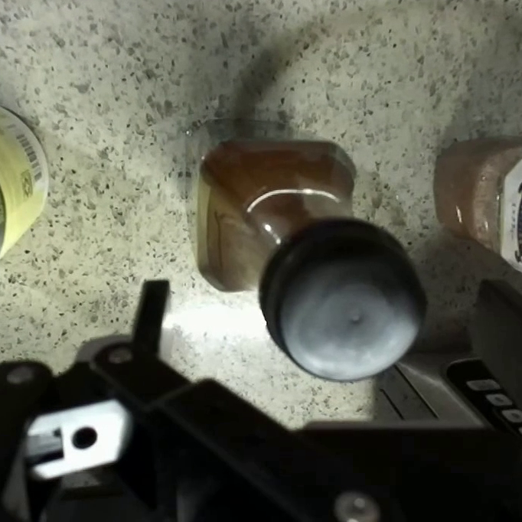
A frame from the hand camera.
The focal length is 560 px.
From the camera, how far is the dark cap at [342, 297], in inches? 5.5
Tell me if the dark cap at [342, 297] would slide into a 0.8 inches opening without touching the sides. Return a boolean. False
